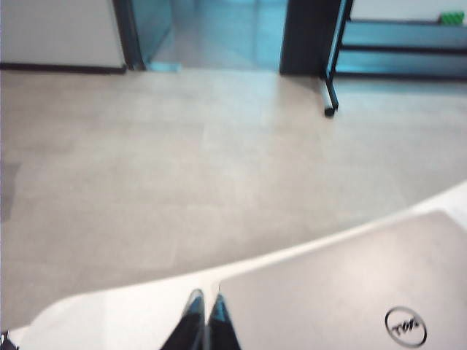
Prompt: what sideways move puts the gripper in line with the laptop near (384, 288)?
Response: Right: 16.5 centimeters

Prompt: Estimate depth: the laptop near (384, 288).
Response: 36.3 centimeters

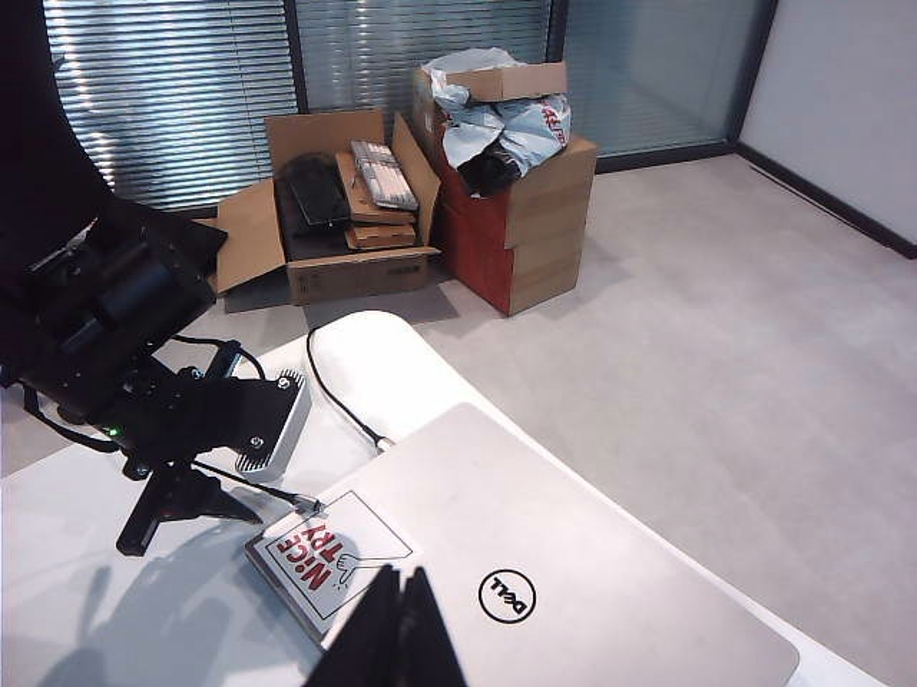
Prompt: what sideways move puts the gripper in line with the laptop near (555, 590)?
Response: Right: 6.6 centimeters

Prompt: Estimate depth: the laptop near (555, 590).
Response: 45.7 centimeters

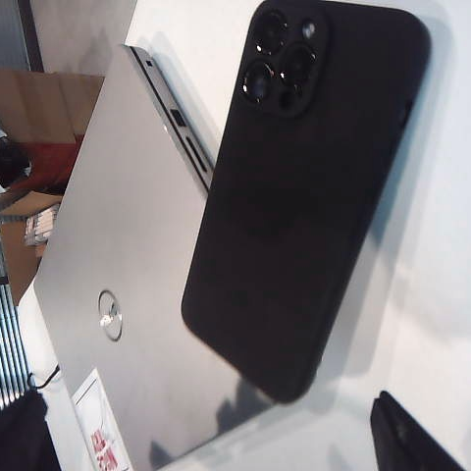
Prompt: what sideways move puts the gripper in line with the silver Dell laptop near (111, 279)?
Response: Left: 10.1 centimeters

Prompt: Estimate depth: the phone near (331, 71).
Response: 17.3 centimeters

